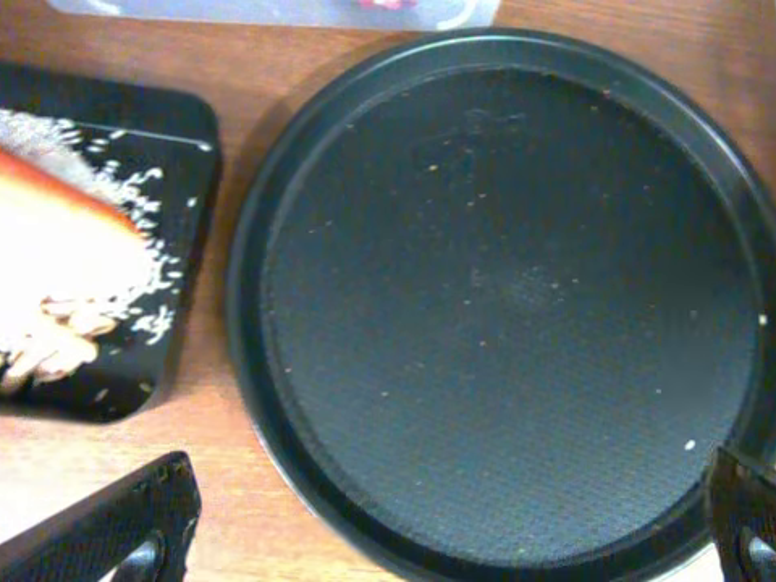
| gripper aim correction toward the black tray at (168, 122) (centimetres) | left by 17.6, up by 2.5 |
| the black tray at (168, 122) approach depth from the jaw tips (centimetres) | 26.3 |
